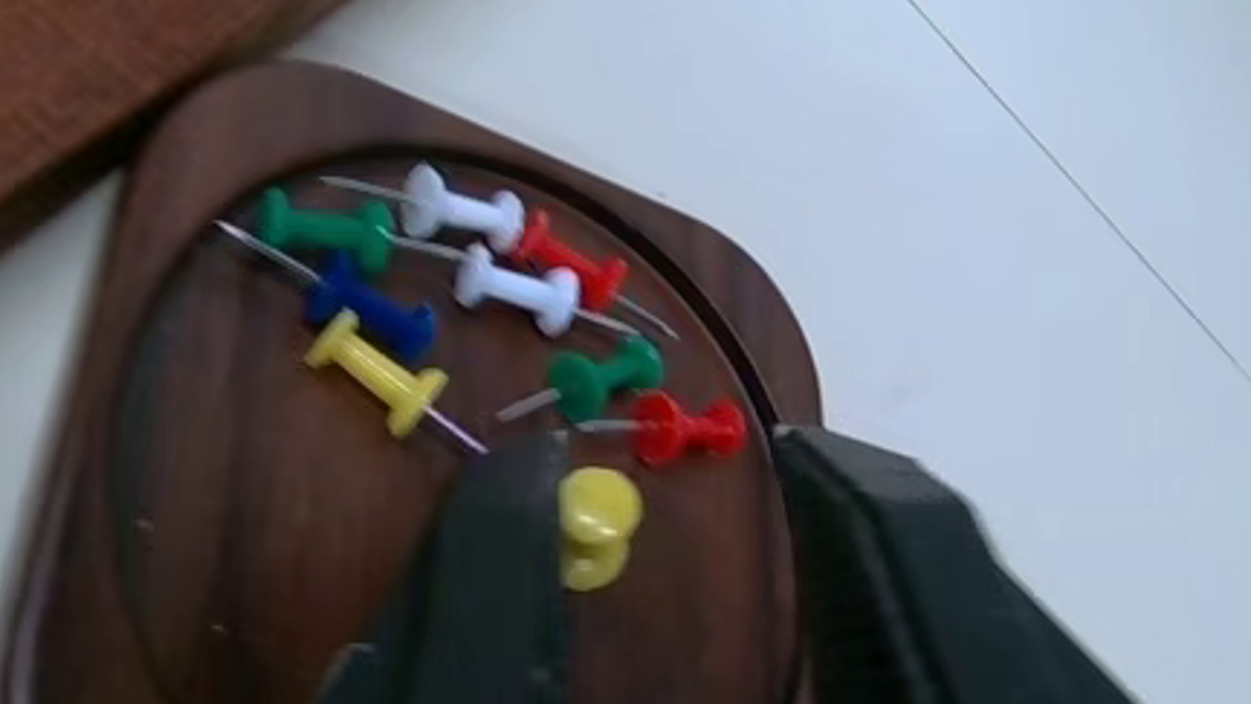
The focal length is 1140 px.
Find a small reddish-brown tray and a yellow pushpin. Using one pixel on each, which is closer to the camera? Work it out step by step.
Small reddish-brown tray: pixel (238, 638), depth ~ 10.5 cm
Yellow pushpin: pixel (600, 520), depth ~ 12.8 cm
Depths: 10.5 < 12.8
Closer: small reddish-brown tray
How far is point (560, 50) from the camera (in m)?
0.172
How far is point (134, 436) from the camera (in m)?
0.107
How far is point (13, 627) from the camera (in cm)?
9.6
